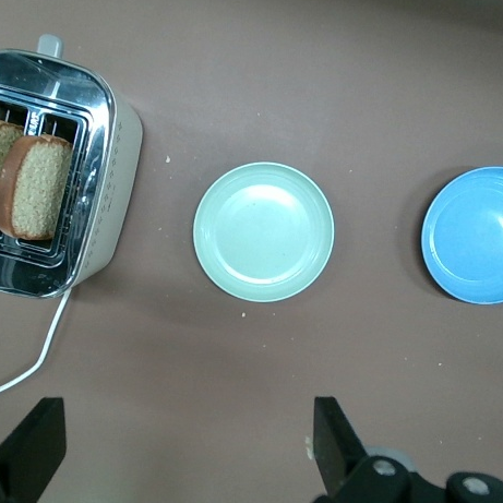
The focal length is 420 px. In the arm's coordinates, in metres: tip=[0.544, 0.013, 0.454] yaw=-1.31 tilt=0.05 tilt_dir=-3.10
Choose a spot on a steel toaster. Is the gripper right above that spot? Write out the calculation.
Steel toaster: pixel (35, 91)
Where the gripper would land: (214, 244)
Offset right in the image ≈ -0.172 m
Offset up in the image ≈ 0.182 m
Image right, in the arm's axes = (cos(yaw), sin(yaw)) = (cos(-1.31), sin(-1.31)) = (0.258, -0.966)
Image up, in the arm's axes = (-sin(yaw), cos(yaw)) = (0.966, 0.258)
Move = offset right × image right + offset up × image up = -0.172 × (0.258, -0.966) + 0.182 × (0.966, 0.258) = (0.131, 0.213) m
New position = tip + move = (0.544, 0.013) + (0.131, 0.213) = (0.675, 0.226) m
Length of the move = √(0.131² + 0.213²) = 0.250 m
Lined up (within 0.02 m)? 0.250 ≥ 0.02, so no
